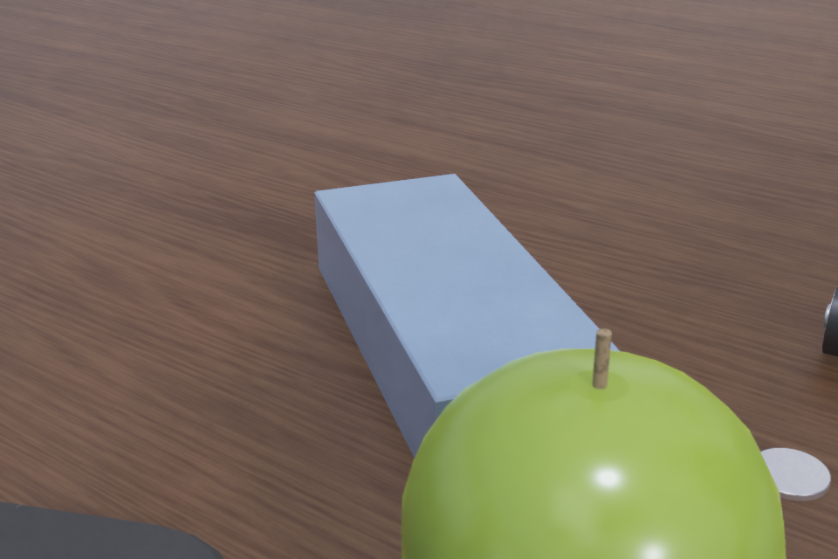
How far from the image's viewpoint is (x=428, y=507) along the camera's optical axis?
17.2 centimetres

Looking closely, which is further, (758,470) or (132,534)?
(132,534)

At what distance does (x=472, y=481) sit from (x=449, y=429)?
0.57 inches

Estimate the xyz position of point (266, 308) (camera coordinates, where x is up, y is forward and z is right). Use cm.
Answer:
(-0.9, 32.6, -4.8)

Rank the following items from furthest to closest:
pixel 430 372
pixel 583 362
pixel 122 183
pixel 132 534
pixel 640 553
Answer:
pixel 122 183
pixel 430 372
pixel 132 534
pixel 583 362
pixel 640 553

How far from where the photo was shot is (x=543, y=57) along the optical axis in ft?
1.904

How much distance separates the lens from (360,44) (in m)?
0.607

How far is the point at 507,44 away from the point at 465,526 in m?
0.476

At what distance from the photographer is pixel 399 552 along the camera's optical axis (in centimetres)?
22.8

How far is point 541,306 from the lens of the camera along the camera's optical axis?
266mm

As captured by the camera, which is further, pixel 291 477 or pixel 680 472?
pixel 291 477

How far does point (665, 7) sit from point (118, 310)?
1.575ft

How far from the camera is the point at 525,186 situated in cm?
41.3

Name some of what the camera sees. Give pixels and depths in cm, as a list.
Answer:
- coin (797, 474): 24.7 cm

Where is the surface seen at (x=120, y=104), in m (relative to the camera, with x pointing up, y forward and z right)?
(0.086, 0.512, -0.147)

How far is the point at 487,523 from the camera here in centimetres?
16.1

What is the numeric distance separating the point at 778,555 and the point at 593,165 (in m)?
0.279

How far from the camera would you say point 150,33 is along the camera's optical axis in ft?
2.085
